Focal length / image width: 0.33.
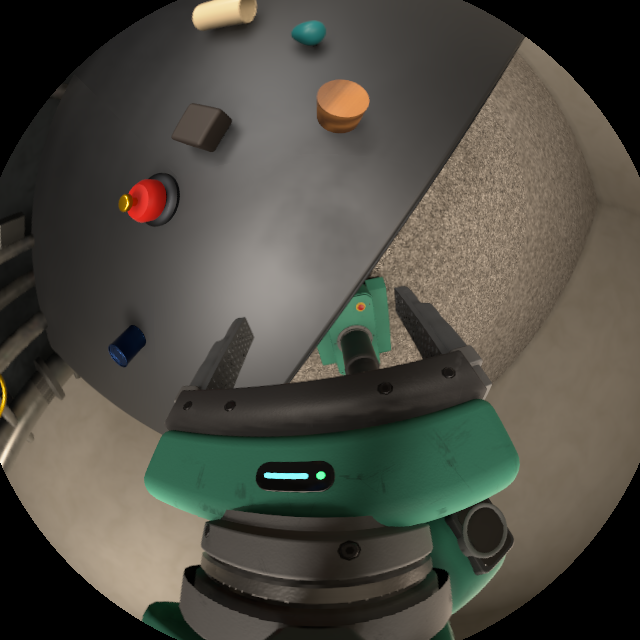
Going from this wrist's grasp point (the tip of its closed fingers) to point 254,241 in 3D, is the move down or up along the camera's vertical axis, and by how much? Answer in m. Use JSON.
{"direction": "up", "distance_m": 0.111}

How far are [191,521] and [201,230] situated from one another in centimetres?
253.2

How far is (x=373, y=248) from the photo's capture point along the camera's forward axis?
0.969 feet

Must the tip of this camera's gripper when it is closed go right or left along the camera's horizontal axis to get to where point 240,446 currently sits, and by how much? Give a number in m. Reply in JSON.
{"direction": "left", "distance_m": 0.022}

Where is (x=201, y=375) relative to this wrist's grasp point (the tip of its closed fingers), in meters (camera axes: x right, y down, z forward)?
(-0.064, 0.035, -0.053)

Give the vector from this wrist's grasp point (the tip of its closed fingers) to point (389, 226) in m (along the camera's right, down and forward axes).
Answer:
(0.102, -0.133, 0.126)

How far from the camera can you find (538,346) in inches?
55.70

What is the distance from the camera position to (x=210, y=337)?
368mm

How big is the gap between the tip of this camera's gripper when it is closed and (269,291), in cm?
19.6

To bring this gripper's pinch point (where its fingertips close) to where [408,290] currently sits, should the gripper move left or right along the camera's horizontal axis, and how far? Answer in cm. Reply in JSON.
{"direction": "right", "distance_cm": 5.9}

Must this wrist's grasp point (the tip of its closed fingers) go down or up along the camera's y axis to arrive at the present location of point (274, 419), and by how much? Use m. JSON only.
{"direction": "down", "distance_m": 0.034}

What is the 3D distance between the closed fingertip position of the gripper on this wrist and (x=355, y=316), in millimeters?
929

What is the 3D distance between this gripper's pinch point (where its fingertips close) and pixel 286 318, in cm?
20.7

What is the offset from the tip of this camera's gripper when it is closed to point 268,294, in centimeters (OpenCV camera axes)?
(-8.2, -3.6, 17.6)

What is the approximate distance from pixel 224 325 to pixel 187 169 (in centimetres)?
27.7

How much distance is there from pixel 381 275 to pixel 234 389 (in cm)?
123.4

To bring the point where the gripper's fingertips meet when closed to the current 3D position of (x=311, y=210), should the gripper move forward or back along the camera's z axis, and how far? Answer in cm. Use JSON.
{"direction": "forward", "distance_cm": 11.4}

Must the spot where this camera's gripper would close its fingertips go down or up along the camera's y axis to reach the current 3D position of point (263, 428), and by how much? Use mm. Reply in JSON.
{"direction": "down", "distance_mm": 36}

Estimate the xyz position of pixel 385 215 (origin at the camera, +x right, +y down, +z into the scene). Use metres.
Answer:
(0.095, -0.151, 0.270)

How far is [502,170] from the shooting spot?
789 millimetres
